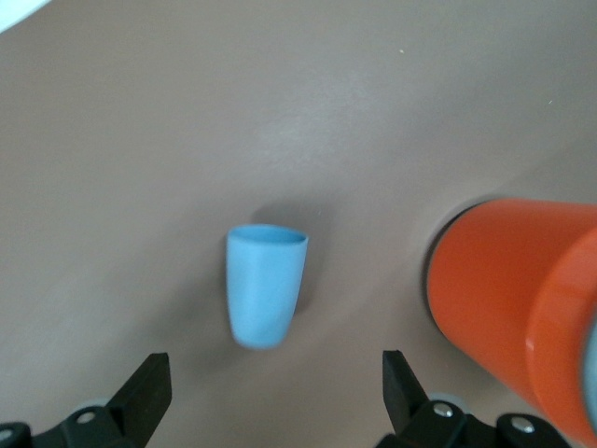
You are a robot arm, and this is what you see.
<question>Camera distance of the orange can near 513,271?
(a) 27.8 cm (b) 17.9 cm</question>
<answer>a</answer>
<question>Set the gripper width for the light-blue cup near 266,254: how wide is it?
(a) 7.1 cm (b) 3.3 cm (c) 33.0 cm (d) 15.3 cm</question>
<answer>a</answer>
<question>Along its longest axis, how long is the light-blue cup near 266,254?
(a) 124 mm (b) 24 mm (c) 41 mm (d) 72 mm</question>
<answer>a</answer>
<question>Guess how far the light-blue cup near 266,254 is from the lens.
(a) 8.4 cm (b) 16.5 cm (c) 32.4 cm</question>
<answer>c</answer>
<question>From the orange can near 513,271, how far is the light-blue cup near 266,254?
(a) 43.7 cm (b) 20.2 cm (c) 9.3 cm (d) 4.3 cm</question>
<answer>b</answer>
